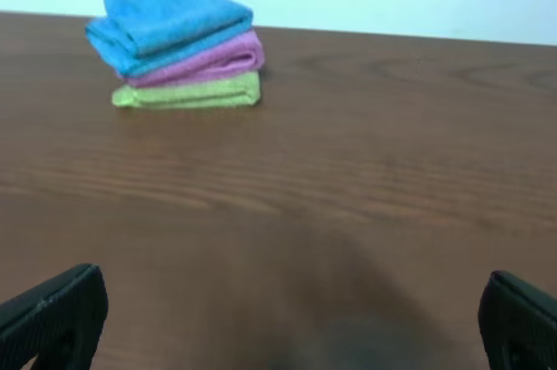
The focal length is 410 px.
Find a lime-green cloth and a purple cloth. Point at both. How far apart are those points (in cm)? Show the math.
Lime-green cloth: pixel (232, 92), depth ≈ 43.9 cm
Purple cloth: pixel (235, 57), depth ≈ 45.6 cm
Gap in the image plane ≈ 4.1 cm
Depth gap = 45.6 - 43.9 = 1.7 cm
Total distance = sqrt(gap in the image plane^2 + depth gap^2) = sqrt(4.1^2 + 1.7^2) = 4.4 cm
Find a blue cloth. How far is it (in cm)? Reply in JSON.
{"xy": [170, 19], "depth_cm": 42.4}
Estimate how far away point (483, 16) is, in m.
0.606
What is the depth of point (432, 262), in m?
0.309
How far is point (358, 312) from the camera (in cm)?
27.8
